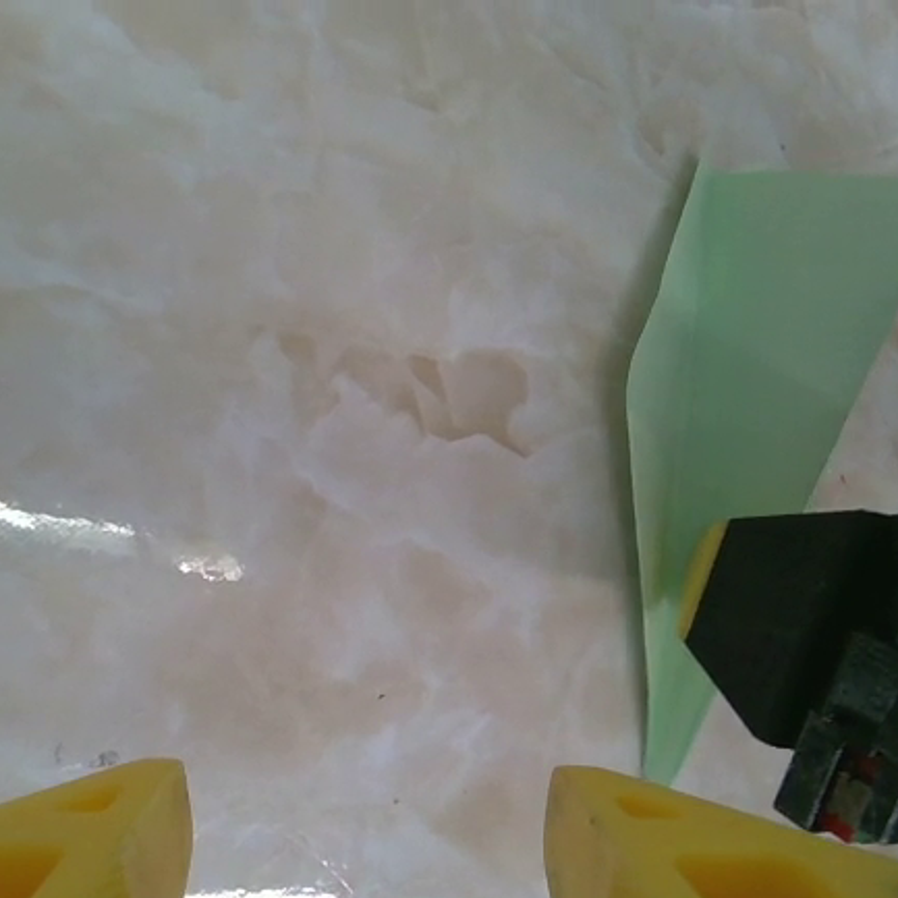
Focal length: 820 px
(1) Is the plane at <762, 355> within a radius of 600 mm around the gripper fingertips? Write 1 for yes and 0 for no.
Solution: 1
